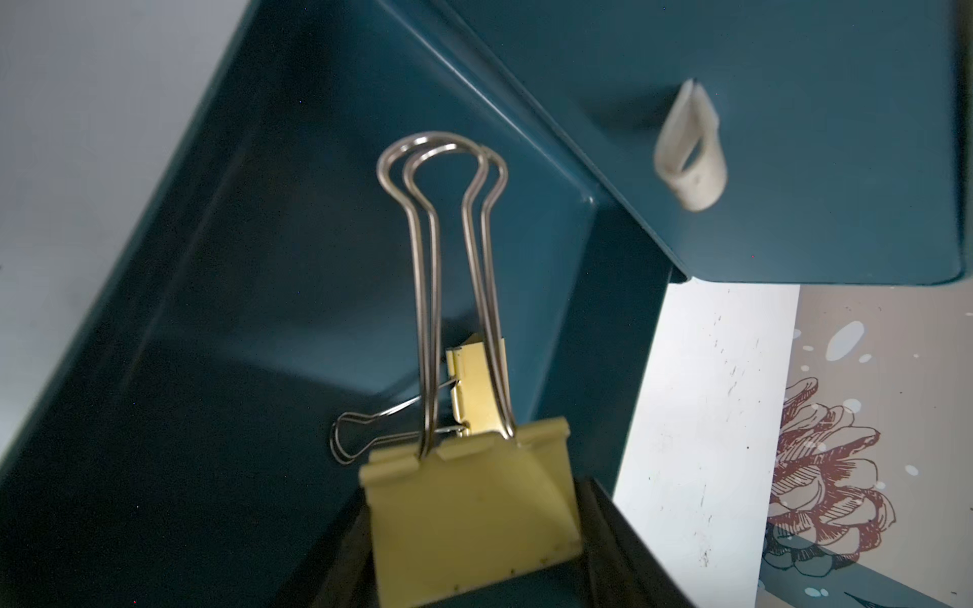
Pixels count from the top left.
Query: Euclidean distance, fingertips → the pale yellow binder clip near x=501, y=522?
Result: 18 mm
